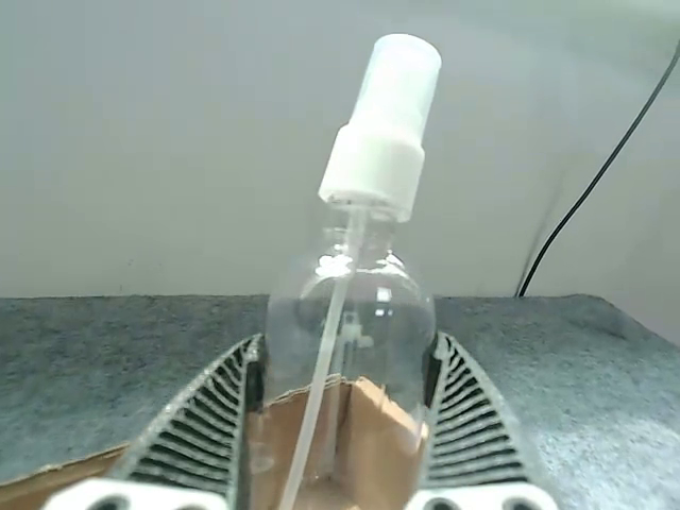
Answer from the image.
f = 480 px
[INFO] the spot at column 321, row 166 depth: 326 mm
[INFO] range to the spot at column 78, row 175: 274 mm
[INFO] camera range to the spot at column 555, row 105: 379 mm
